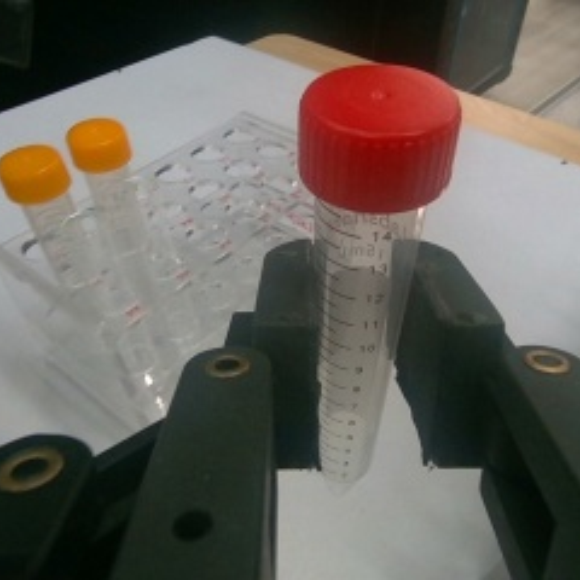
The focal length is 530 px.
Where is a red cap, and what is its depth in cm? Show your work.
Pixel: (380, 112)
Edges: (300, 138), (455, 138)
Apparent size = 455 − 300 = 155 px
Actual size ≈ 1.8 cm
Depth = focal length × actual size / apparent size = 530 × 1.8 / 155 = 6.2 cm
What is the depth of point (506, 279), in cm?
31.1
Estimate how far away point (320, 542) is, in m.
0.205
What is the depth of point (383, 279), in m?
0.073
